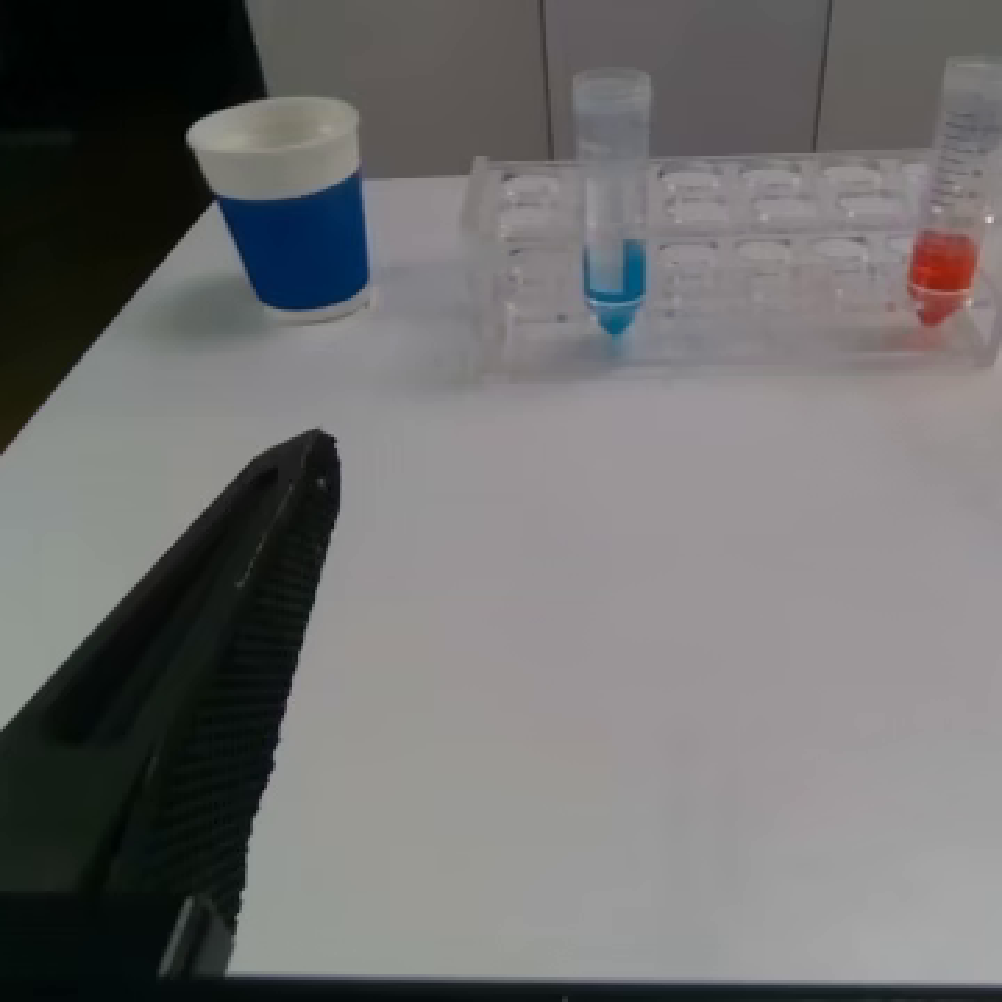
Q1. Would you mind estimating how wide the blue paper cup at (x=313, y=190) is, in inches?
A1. I'd put it at 2.5 in.

